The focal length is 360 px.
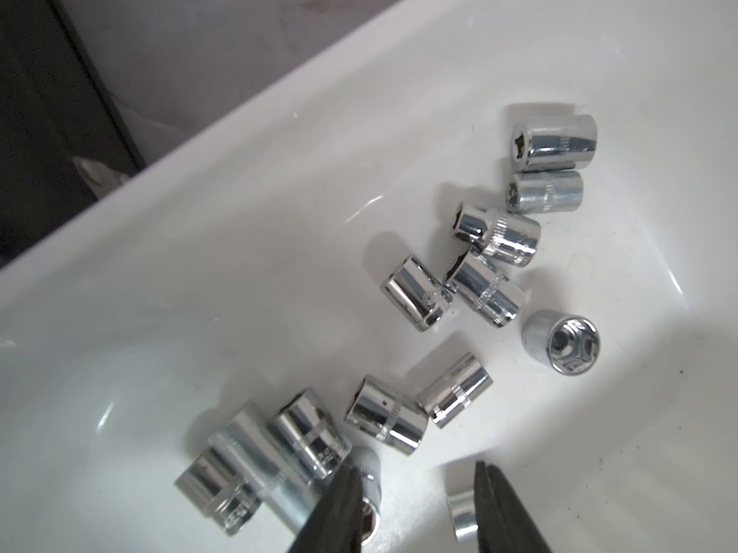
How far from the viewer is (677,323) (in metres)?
0.126

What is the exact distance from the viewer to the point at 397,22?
2.59 inches

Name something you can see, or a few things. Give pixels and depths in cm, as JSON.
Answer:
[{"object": "storage box", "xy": [637, 83], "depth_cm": 10.0}]

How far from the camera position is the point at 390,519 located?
13.3 cm

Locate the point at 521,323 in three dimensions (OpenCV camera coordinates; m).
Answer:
(0.057, 0.017, 0.129)

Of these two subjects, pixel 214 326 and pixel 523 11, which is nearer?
pixel 523 11

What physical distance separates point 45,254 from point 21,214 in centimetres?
1.7

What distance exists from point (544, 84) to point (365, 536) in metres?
0.159

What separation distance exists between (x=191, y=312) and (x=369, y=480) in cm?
8.0

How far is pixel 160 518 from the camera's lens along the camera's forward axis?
0.133 metres

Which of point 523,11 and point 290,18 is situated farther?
point 290,18

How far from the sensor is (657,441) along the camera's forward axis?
0.124m

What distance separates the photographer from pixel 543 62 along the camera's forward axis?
0.365 feet

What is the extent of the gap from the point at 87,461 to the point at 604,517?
178mm

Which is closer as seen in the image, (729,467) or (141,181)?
(141,181)

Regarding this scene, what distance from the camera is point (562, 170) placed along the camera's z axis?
0.384 feet

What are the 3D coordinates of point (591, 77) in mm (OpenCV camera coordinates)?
(72, -60, 108)

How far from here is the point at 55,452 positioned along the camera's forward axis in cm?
13.1
